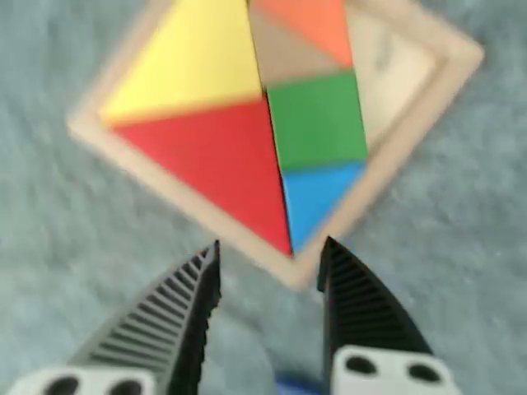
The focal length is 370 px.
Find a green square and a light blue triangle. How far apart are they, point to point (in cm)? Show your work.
Green square: pixel (315, 111), depth: about 14.1 cm
Light blue triangle: pixel (311, 191), depth: about 14.7 cm
Gap in the image plane: about 3.0 cm
Depth gap = 14.7 - 14.1 = 0.6 cm
Straight-line distance = sqrt(gap in the image plane^2 + depth gap^2) = sqrt(3.0^2 + 0.6^2) = 3.1 cm
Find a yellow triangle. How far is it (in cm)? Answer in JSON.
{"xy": [196, 62], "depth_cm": 14.2}
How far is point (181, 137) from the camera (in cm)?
14.5
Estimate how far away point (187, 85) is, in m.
0.143
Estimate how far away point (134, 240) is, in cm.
15.9
